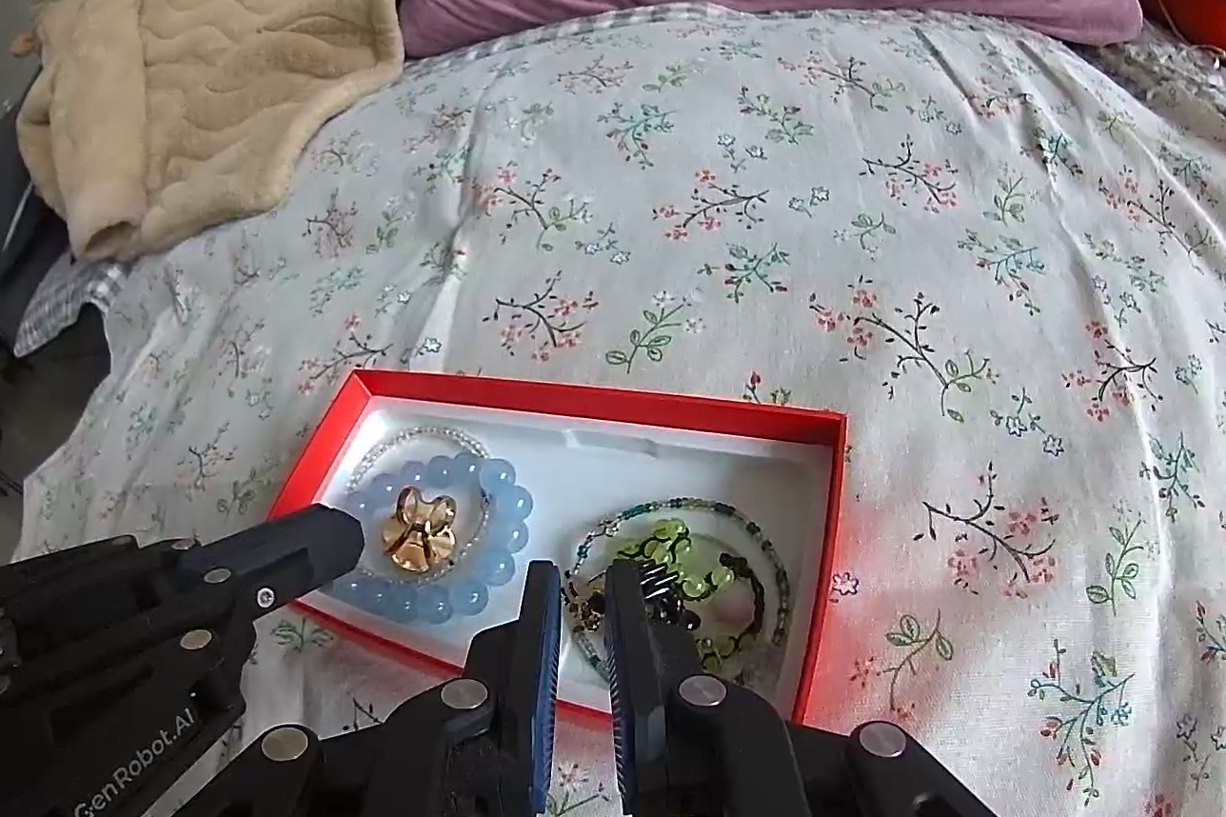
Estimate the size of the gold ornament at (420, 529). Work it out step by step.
True size ≈ 2.7 cm
Edges: (408, 573), (430, 498)
Size in pixels = √((430 - 408)² + (573 - 498)²) = 78 px
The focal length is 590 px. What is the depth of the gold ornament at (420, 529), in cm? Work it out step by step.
Distance = focal length × true size / size in pixels = 590 × 2.7 / 78 = 20.4 cm
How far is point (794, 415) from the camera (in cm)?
16.6
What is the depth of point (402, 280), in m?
0.35
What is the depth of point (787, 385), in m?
0.24
